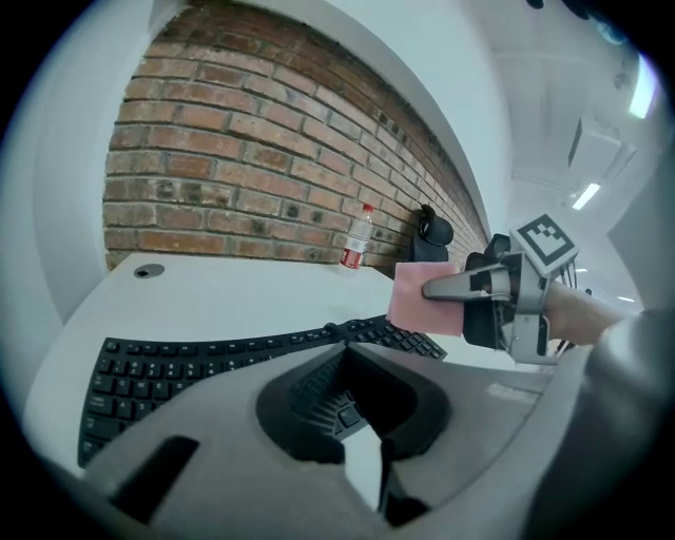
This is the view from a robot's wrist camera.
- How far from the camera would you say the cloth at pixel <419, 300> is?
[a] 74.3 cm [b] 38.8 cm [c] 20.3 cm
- [c] 20.3 cm
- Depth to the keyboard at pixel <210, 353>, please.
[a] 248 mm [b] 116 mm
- [b] 116 mm
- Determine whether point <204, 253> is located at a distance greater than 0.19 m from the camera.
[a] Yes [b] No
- [a] Yes
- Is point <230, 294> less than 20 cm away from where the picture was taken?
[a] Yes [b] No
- [b] No
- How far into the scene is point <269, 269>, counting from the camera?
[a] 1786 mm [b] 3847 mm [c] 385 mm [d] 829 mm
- [c] 385 mm
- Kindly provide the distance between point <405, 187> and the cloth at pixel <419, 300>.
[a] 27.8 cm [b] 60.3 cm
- [b] 60.3 cm
